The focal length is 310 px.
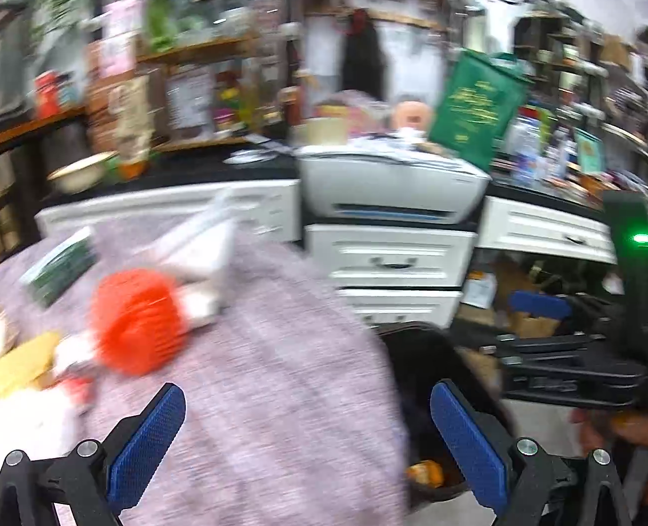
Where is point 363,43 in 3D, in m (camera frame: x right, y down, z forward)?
(0.129, -0.679, 0.762)

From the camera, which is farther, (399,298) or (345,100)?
(399,298)

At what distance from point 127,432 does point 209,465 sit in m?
0.124

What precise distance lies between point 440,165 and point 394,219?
167 millimetres

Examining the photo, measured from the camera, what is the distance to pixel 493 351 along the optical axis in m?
0.141

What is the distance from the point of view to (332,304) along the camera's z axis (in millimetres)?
308

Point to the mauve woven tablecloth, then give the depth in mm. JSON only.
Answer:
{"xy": [266, 411], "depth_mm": 200}

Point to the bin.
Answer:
(427, 411)

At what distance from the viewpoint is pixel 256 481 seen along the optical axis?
0.153 metres

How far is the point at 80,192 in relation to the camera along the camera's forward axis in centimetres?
62.1

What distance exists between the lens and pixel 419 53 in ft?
2.730

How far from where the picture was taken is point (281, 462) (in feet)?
0.545

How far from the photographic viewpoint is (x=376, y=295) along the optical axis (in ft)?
2.640

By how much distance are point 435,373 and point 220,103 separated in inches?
35.22

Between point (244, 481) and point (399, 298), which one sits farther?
point (399, 298)

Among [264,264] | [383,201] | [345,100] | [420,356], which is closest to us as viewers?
[264,264]

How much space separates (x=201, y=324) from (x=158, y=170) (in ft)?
1.936

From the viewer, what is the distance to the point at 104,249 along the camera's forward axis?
1.317 ft

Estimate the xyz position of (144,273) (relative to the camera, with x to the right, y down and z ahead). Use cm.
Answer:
(-14.2, 0.5, 21.4)
